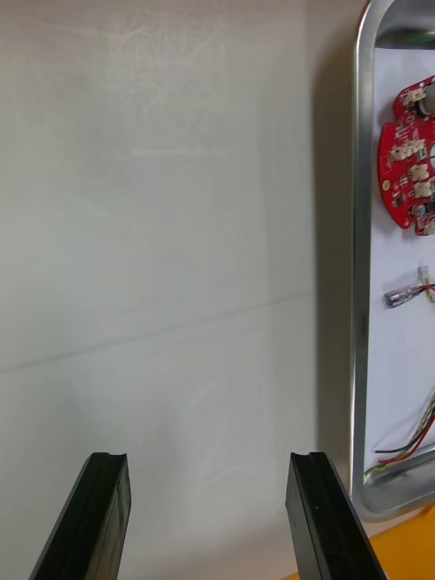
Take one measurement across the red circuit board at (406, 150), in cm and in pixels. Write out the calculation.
Actual span: about 8.2 cm
Edges: (406, 89), (406, 228)
Span in the image = 228 - 89 = 139 px
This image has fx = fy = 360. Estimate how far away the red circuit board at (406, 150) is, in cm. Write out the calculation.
Depth = focal length * actual span / span in the image = 360 * 8.2 / 139 = 21.2 cm
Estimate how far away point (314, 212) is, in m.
0.216
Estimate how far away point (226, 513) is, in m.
0.257
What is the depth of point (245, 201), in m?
0.201
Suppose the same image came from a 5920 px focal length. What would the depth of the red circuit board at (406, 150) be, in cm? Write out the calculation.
Depth = focal length * actual span / span in the image = 5920 * 8.2 / 139 = 349.2 cm
